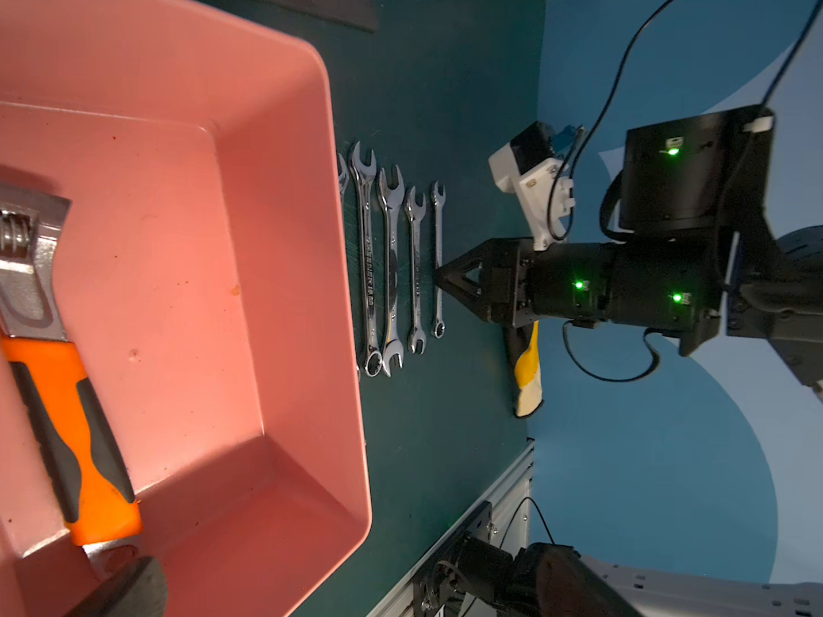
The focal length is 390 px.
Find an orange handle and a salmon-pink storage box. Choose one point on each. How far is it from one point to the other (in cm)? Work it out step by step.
Orange handle: pixel (79, 448), depth ~ 17.0 cm
Salmon-pink storage box: pixel (140, 105), depth ~ 17.5 cm
Gap across the image ~ 14.6 cm
Depth gap = 17.5 - 17.0 = 0.5 cm
Distance = sqrt(gap across the image**2 + depth gap**2) = sqrt(14.6**2 + 0.5**2) = 14.6 cm
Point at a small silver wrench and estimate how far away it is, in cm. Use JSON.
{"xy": [389, 194], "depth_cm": 33.2}
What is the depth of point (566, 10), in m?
0.540
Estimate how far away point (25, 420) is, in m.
0.165
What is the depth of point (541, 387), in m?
0.639
